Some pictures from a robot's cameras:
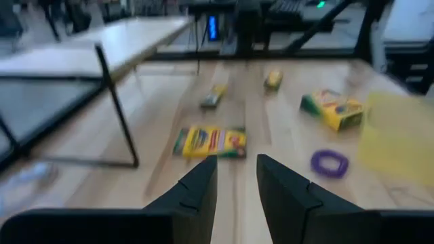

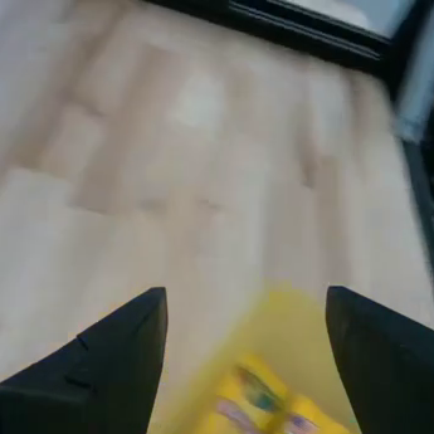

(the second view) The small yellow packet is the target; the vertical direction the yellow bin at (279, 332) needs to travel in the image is down.
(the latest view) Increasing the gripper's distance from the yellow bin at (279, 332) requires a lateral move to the left.
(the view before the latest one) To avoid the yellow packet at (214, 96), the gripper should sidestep right.
